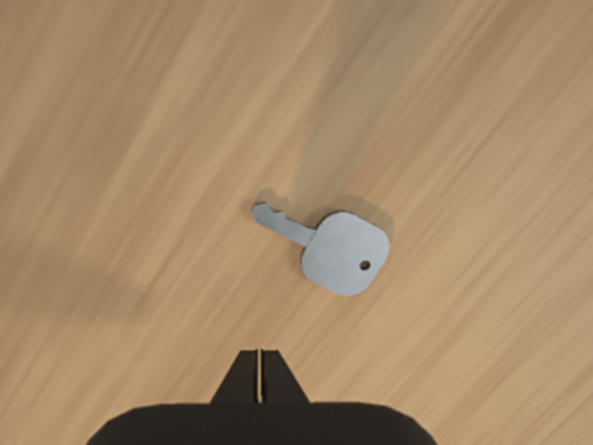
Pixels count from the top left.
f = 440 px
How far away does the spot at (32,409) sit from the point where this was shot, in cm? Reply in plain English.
From where the picture was taken, the spot at (32,409) is about 15.7 centimeters away.
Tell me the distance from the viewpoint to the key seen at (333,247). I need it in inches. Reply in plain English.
In this image, the depth of the key seen at (333,247) is roughly 6.1 inches.
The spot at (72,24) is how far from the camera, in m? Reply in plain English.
Relative to the camera, the spot at (72,24) sits at a depth of 0.129 meters.
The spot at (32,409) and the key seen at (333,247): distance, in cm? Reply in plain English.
The spot at (32,409) and the key seen at (333,247) sit about 13.0 centimeters from each other.
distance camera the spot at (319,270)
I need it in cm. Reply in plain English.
The camera is separated from the spot at (319,270) by 15.7 centimeters.
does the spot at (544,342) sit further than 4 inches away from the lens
Yes.
